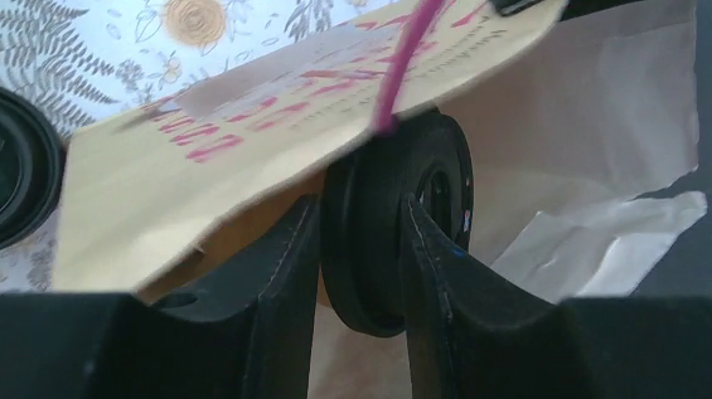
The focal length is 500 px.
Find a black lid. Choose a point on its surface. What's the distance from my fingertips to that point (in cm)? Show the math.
Where the fingertips would meet: pixel (359, 210), depth ≈ 14.9 cm
Black lid: pixel (17, 151), depth ≈ 24.1 cm
Ahead = object depth − fingertip depth = 24.1 − 14.9 = 9.2 cm
Right of the fingertips ≈ -17.0 cm
Down from the fingertips ≈ -1.7 cm
Total distance = √(ahead² + right² + down²) = √(9.2² + (-17.0)² + (-1.7)²) = 19.4 cm
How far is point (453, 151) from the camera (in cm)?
18.2
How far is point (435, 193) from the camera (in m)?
0.178
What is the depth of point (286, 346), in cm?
8.6
